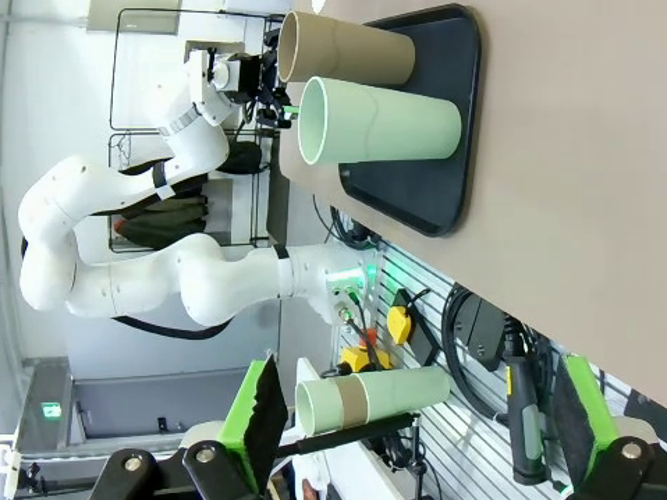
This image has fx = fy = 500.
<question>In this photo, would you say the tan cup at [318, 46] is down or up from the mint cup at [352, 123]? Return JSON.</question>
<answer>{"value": "up"}</answer>
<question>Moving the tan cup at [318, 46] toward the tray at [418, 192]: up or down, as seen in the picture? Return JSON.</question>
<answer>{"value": "down"}</answer>
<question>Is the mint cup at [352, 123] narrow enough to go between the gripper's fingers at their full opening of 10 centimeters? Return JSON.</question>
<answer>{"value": true}</answer>
